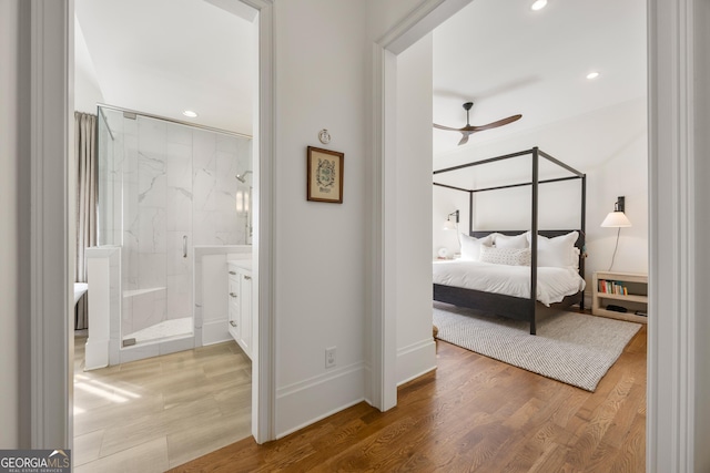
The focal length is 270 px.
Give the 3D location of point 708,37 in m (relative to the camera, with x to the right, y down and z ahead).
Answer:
(0.96, -0.54, 0.75)

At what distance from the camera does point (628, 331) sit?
2.98 meters

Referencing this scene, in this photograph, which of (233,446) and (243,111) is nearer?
(233,446)

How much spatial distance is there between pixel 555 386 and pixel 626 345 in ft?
4.56

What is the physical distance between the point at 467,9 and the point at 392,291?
7.52ft

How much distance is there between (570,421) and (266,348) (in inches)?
68.3

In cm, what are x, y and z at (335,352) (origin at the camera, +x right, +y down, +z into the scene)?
(-12, 70, 166)

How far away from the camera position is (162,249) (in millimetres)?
3158

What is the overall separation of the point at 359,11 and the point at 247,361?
2764 mm

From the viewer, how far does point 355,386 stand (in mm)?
1727

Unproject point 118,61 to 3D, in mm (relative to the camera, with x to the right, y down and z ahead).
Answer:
(-1812, -1341, 2100)

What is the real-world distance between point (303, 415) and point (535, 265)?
8.49ft

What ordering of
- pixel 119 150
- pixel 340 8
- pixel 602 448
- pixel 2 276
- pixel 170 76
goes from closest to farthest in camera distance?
pixel 2 276 → pixel 602 448 → pixel 340 8 → pixel 170 76 → pixel 119 150

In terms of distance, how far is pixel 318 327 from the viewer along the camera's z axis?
1.60 metres

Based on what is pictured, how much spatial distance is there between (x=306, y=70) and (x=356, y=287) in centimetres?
131

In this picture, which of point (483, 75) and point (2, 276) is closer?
point (2, 276)

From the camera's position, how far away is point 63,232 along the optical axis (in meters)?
0.91

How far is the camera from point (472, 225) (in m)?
5.45

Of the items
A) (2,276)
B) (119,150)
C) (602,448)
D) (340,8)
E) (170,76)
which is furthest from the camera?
(119,150)

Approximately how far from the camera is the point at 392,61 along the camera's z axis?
1.71 metres

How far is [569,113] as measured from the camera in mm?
4105

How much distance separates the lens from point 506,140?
196 inches

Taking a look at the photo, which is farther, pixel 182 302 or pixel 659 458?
pixel 182 302
